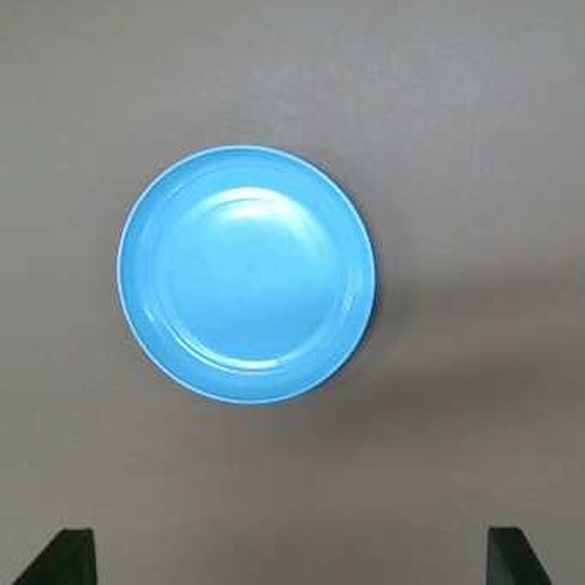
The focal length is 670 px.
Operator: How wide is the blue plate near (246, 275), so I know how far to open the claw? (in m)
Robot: It's about 0.202 m across.
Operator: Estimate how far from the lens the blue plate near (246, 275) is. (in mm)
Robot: 524 mm, roughly.
